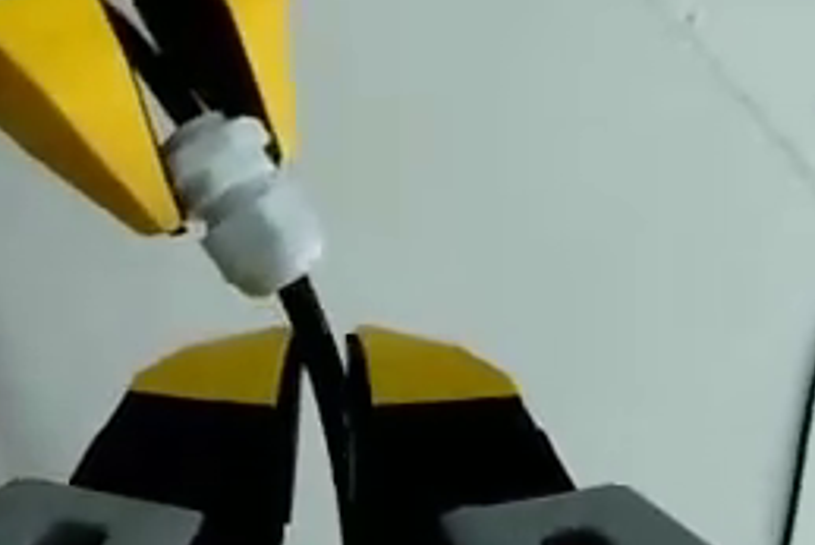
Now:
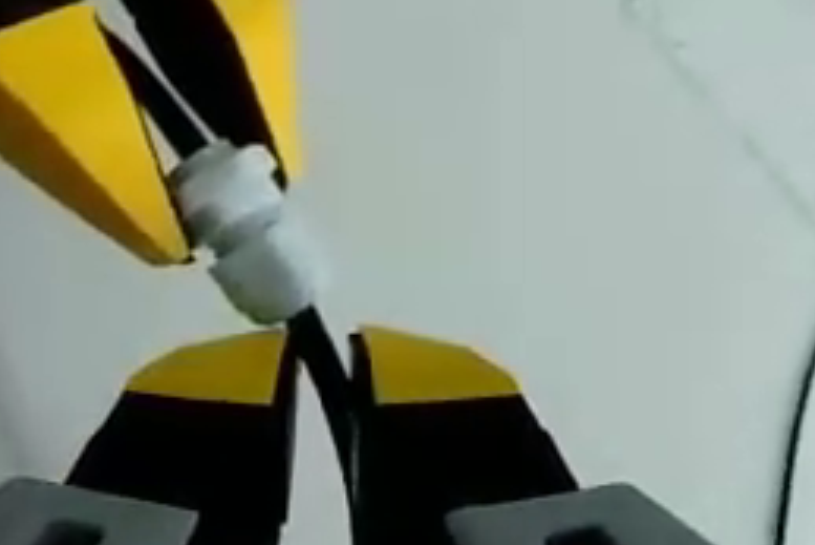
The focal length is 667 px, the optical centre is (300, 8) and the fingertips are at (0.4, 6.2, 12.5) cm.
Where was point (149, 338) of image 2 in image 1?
[156, 331]
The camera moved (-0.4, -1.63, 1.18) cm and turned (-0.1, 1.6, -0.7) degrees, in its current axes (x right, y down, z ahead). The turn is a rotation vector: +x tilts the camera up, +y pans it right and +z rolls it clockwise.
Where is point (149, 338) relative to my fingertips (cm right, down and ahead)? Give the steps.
In image 1: (156, 331)
Lens distortion: too large to triangulate
Depth ≈ 25.5 cm
Right of the camera ≈ -6.5 cm
Down from the camera ≈ 14.1 cm
From the fingertips = (right, down, depth) - fingertips = (-6.5, 14.1, 25.5) - (0.4, 6.2, 12.5) = (-6.9, 7.9, 13.0) cm
Between the fingers? no
